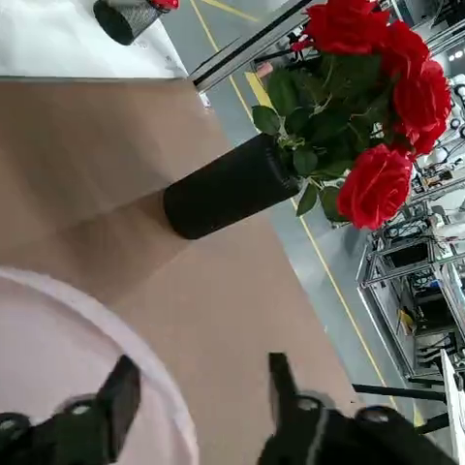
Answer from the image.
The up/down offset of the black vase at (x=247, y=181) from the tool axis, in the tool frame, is 84 millimetres up.
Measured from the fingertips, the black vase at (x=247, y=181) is 359 millimetres away.
